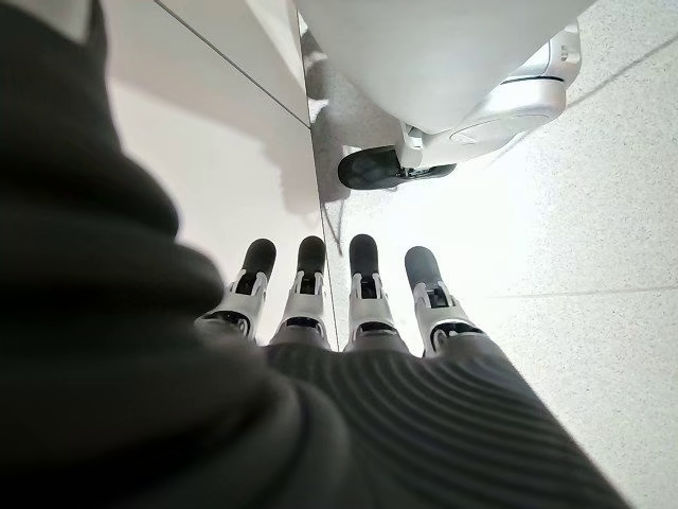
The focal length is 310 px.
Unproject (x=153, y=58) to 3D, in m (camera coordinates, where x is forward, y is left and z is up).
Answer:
(0.179, 0.091, 0.113)

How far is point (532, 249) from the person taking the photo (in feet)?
1.575

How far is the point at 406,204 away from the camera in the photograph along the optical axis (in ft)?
1.696

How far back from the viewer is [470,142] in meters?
0.252

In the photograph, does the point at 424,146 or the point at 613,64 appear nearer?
the point at 424,146

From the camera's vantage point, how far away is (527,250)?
18.98 inches

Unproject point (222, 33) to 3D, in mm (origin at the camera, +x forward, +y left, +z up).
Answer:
(255, 72, 181)

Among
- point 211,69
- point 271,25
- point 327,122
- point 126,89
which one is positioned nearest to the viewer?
point 126,89

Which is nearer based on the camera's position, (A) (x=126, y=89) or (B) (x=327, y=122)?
(A) (x=126, y=89)

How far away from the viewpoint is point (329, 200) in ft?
1.781

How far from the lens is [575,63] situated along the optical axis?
0.594 feet

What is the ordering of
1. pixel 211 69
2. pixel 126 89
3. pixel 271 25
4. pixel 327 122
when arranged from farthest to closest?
pixel 327 122 > pixel 271 25 > pixel 211 69 > pixel 126 89

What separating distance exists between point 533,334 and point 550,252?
0.425 feet

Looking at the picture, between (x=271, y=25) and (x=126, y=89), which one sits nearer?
(x=126, y=89)

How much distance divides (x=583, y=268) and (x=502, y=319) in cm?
13.3

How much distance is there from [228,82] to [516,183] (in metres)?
0.436

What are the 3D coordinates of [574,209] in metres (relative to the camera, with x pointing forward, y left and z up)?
(0.459, -0.384, 0.069)

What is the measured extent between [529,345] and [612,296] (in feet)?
0.439

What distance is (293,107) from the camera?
1.344 feet

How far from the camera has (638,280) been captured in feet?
1.466

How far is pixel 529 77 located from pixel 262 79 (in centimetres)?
23.7

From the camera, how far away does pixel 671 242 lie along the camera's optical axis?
1.413 feet

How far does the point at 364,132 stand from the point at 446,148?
0.875ft
